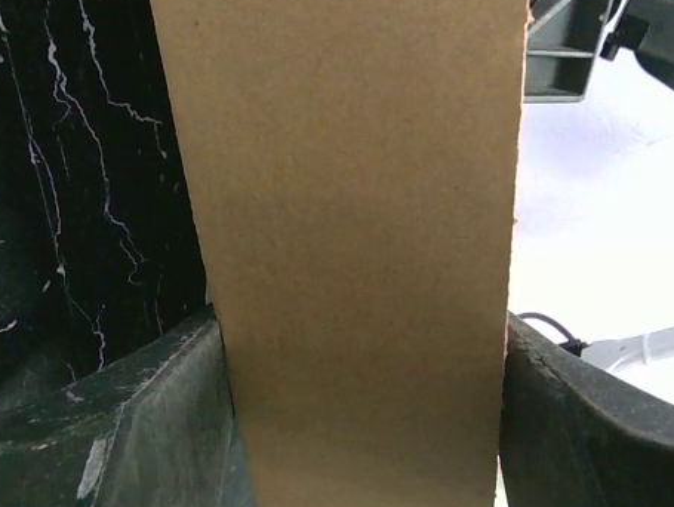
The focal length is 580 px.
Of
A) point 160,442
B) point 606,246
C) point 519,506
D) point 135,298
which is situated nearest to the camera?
point 160,442

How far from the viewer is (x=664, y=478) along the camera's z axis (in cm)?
5.7

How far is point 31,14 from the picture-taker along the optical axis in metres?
0.133

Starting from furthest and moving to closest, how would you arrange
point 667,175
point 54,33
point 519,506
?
point 667,175 → point 54,33 → point 519,506

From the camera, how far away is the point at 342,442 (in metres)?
0.133

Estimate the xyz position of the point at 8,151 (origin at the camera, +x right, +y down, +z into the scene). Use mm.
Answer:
(-74, -23, 133)

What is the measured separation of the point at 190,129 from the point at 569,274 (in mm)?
740

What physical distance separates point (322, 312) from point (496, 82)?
0.181ft

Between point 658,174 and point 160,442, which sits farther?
point 658,174

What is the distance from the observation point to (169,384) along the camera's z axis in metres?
0.096

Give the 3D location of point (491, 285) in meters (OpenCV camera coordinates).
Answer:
(0.029, 0.006, 0.108)

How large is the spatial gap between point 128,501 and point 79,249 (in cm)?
9.0

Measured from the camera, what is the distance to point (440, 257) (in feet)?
0.350

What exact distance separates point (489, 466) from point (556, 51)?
8.89 inches

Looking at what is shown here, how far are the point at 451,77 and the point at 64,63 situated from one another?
3.93 inches

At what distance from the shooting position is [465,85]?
0.092 meters

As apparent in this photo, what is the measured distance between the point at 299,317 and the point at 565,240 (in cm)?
69.6

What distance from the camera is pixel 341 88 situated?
0.096 m

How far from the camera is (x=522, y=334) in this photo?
11.6cm

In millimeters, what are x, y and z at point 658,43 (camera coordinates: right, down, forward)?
(192, -125, 331)

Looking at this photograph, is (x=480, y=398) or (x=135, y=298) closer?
(x=480, y=398)

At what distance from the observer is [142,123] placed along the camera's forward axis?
16.9cm

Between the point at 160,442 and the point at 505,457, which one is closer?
the point at 160,442
